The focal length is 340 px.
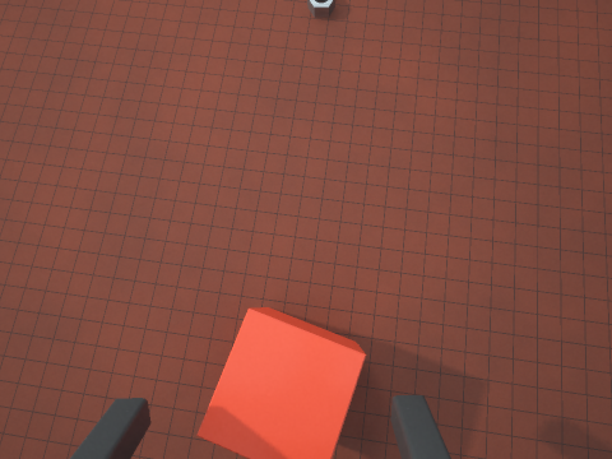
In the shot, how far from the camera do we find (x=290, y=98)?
217 millimetres

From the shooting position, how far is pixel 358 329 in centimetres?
18.5

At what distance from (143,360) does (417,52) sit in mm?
245

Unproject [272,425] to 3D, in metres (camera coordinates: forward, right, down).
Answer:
(0.131, -0.013, 0.074)

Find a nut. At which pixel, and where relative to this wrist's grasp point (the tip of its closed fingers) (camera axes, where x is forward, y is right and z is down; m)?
[321, 9], offset (0.101, 0.023, -0.204)

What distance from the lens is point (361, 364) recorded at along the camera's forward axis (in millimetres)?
134

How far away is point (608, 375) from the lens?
0.173m

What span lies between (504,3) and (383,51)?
0.088m

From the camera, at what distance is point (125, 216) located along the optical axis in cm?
20.6

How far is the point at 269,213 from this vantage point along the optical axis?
0.202m

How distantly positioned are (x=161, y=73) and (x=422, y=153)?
6.84 inches

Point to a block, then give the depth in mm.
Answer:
(283, 389), 133 mm

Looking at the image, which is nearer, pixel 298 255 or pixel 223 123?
pixel 298 255

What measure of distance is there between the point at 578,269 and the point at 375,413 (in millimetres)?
135

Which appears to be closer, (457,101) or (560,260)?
(560,260)

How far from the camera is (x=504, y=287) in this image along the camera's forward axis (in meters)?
0.185

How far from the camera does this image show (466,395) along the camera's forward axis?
6.88 inches

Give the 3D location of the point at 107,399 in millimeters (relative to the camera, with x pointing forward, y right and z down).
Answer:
(185, -104, 90)
